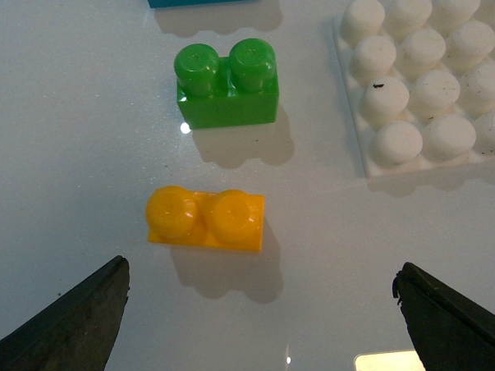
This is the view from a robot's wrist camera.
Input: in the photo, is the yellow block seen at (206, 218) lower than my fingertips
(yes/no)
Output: No
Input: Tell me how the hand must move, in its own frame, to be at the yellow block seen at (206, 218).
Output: Left by 2.2 centimetres, then down by 2.7 centimetres, then forward by 7.0 centimetres
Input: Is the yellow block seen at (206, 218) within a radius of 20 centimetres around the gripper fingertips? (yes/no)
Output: Yes
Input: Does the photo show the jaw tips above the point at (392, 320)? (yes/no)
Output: Yes
